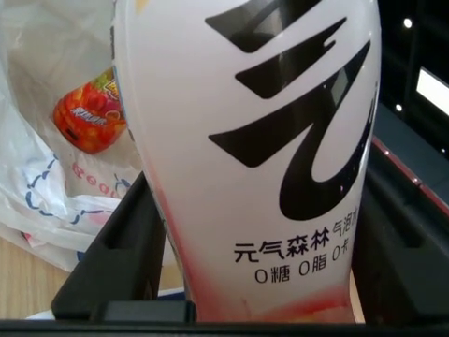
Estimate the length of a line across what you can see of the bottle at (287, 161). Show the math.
Actual size ≈ 5.2 cm
Opposite edges: (143, 161), (366, 161)
Size in pixels = 366 - 143 = 223 px
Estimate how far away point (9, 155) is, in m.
0.184
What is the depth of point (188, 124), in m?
0.061
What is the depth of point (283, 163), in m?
0.064
